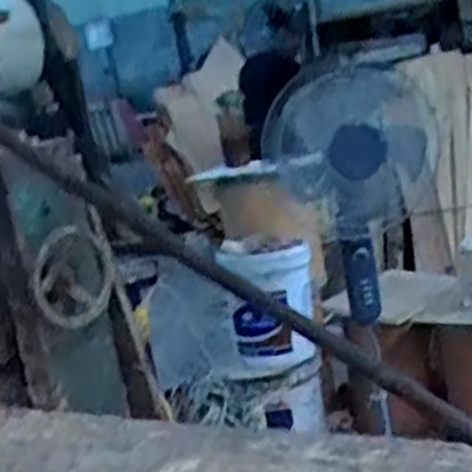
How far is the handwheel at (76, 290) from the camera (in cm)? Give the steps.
Edges: (72, 225), (72, 329)
Actual size ≈ 16.9 cm
Apparent size = 329 - 225 = 104 px
Focal length ≈ 830 px
Distance = focal length · actual size / apparent size = 830 · 16.9 / 104 = 134.9 cm
